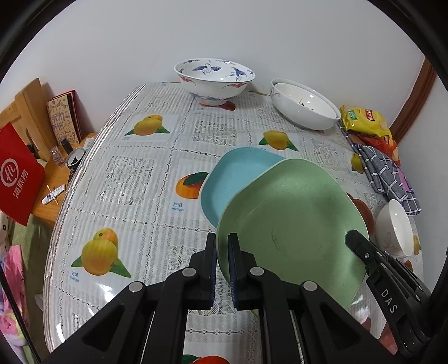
**Is it the fruit-print tablecloth @ <134, 173> or point <284, 207> that's farther from the camera?
1: the fruit-print tablecloth @ <134, 173>
2: point <284, 207>**
1

**Which is the closer of the two, point <259, 200> or the light blue plate @ <232, 182>?
1: point <259, 200>
2: the light blue plate @ <232, 182>**
1

**From this vantage point, how far off is point <183, 95>?
1: 1.47 meters
2: 0.36 meters
3: 0.18 meters
4: 0.73 meters**
2

**Could you tell me how far apart point <216, 90> and the light blue plate @ <232, 182> really are?
1: 0.19 meters
2: 0.51 meters
3: 0.31 meters
4: 0.82 meters**
1

**Estimate depth: point <292, 267>.
1: 0.26 meters
2: 0.13 meters**
2

**Work out whether point <216, 90> or point <269, 107> is the more distant one.
1: point <269, 107>
2: point <216, 90>**
1

